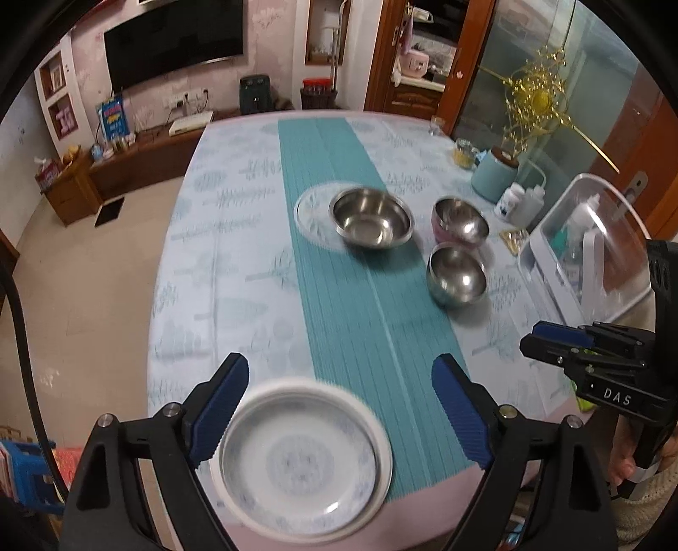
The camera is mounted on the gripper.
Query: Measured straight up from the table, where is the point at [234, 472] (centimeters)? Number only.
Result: 2.5
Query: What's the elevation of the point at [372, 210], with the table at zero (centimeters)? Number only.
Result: 1.8
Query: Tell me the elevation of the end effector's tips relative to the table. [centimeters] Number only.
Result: 22.5
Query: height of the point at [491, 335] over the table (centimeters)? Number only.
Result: 0.0
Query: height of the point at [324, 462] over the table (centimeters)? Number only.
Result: 1.5
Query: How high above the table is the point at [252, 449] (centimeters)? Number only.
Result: 1.9
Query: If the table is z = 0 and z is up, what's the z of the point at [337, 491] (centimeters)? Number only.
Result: 1.6
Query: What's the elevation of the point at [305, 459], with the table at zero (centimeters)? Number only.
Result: 1.5
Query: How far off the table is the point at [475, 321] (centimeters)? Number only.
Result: 0.0
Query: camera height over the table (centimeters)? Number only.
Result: 35.4
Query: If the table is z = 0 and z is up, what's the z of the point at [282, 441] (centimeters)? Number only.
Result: 1.6
